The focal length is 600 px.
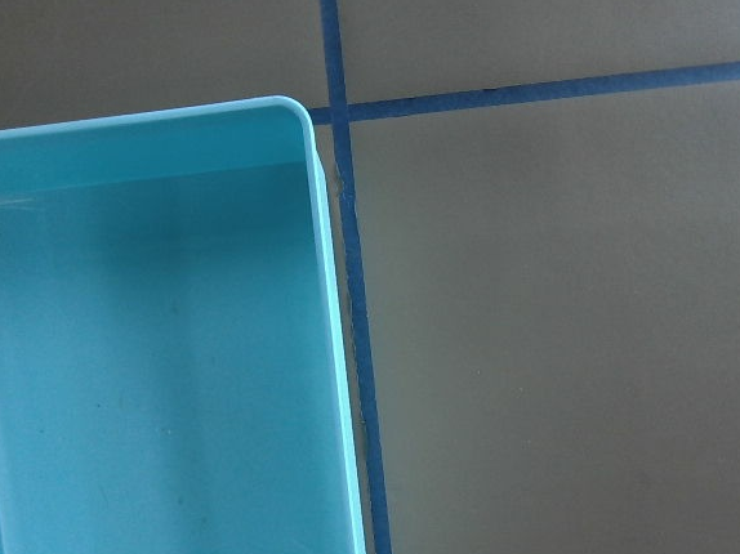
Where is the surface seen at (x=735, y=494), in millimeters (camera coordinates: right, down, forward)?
(220, 131, 351)

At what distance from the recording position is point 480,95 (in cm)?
34.8

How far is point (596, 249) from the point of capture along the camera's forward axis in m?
0.35

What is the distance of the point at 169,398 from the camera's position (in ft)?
1.20

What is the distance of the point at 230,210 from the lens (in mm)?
357

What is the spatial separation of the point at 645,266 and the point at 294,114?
223 millimetres

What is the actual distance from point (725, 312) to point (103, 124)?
346 millimetres

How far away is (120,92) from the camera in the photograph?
359 millimetres

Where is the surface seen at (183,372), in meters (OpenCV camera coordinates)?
(-0.112, 0.058, 0.363)

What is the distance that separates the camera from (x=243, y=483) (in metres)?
0.36

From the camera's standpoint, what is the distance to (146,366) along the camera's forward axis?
1.196 ft

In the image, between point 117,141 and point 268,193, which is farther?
point 268,193

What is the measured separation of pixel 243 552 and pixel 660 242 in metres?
0.31

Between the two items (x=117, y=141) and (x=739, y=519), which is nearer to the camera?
(x=117, y=141)

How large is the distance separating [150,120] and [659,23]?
0.936 feet

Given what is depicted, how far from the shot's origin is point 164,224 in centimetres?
36.0

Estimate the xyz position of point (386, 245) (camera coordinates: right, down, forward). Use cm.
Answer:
(1.0, -1.9, 35.5)

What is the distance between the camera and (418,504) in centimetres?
36.2

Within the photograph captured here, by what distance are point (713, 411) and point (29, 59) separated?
1.507 ft

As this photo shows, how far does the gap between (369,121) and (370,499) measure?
0.23 m
